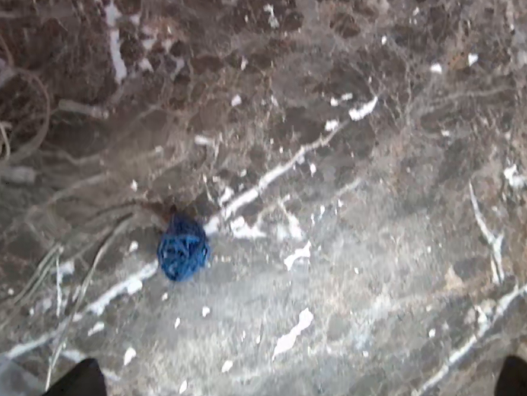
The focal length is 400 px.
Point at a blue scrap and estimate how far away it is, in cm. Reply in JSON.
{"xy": [183, 248], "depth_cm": 19.8}
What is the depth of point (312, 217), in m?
0.244
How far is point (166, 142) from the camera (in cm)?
22.2
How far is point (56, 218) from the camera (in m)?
0.209
